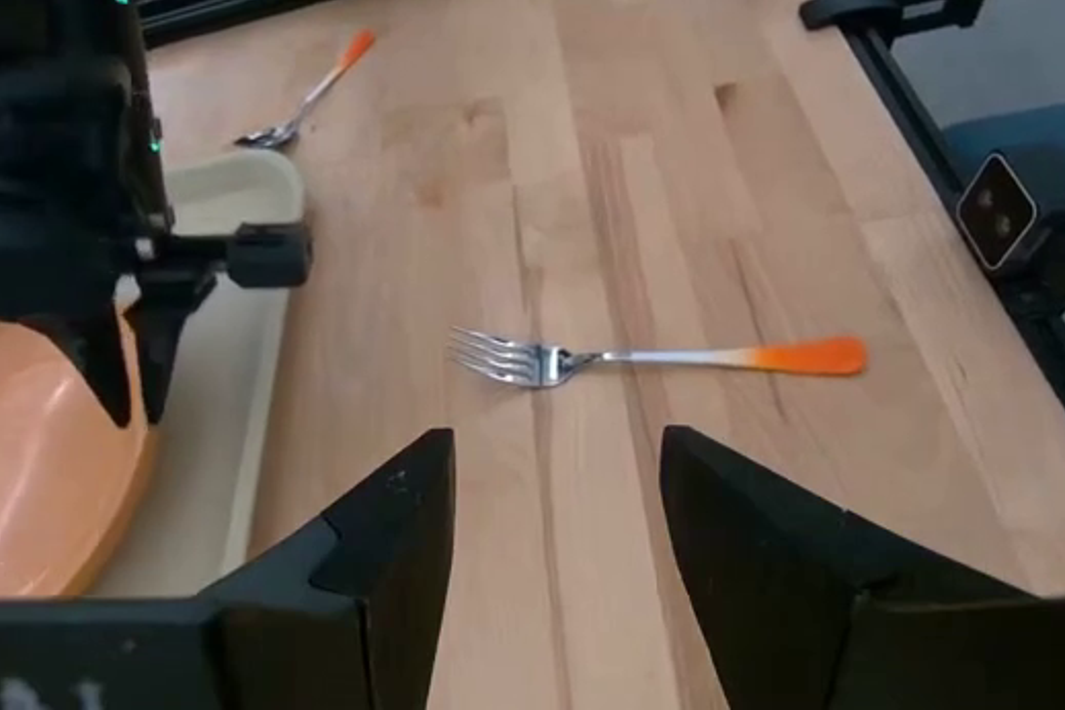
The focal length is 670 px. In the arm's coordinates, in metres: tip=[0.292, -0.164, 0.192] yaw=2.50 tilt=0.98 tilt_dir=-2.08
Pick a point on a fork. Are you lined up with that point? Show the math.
Fork: pixel (526, 364)
Spot straight below the gripper: (614, 672)
Offset right in the picture ≈ -0.033 m
Offset up in the picture ≈ 0.151 m
Picture right, in the arm's axes = (cos(yaw), sin(yaw)) = (cos(2.50), sin(2.50)) = (-0.801, 0.598)
Picture up, in the arm's axes = (-sin(yaw), cos(yaw)) = (-0.598, -0.801)
Move = offset right · picture right + offset up · picture up = -0.033 · (-0.801, 0.598) + 0.151 · (-0.598, -0.801) = (-0.064, -0.141) m
Goal = tip + move = (0.292, -0.164) + (-0.064, -0.141) = (0.228, -0.305) m
Length of the move = √((-0.064)² + (-0.141)²) = 0.155 m
Lined up (within 0.02 m)? 0.155 ≥ 0.02, so no
